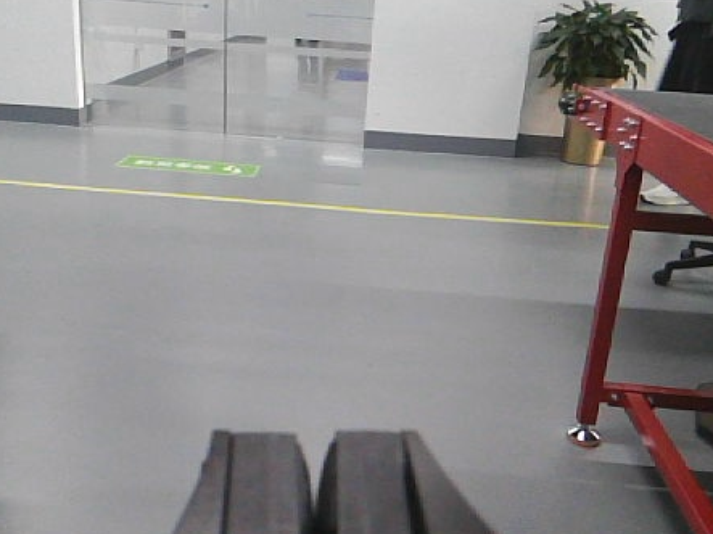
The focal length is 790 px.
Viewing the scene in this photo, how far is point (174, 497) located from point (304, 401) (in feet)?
1.572

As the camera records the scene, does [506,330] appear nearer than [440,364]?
No

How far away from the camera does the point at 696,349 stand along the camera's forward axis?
7.954 ft

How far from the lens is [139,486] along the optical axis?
1586mm

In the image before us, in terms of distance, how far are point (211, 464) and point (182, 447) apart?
66.54 inches

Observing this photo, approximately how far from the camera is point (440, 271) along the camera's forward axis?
2918 mm

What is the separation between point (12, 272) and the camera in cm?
259.9

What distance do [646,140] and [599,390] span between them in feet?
1.872

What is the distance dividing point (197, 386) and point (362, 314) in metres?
0.681

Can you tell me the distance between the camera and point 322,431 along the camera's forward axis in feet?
5.986

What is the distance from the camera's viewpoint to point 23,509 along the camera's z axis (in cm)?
149.3

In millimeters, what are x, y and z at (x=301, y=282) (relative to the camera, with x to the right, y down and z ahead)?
(-186, 54, 2714)

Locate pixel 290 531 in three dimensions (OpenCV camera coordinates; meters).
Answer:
(-0.008, 0.032, 0.094)

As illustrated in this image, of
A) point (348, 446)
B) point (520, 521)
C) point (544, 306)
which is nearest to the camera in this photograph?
point (348, 446)

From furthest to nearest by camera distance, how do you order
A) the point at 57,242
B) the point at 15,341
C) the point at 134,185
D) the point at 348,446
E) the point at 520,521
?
the point at 134,185, the point at 57,242, the point at 15,341, the point at 520,521, the point at 348,446

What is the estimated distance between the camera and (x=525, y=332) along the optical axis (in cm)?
245.4

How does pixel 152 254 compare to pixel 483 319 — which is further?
pixel 152 254

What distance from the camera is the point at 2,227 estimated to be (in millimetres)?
3029

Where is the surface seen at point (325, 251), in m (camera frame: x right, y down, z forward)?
(-0.115, -0.057, 3.035)

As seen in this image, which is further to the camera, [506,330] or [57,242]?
[57,242]

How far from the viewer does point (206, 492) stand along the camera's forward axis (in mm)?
103

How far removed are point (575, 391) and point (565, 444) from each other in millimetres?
279

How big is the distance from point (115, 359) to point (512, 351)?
1.122m
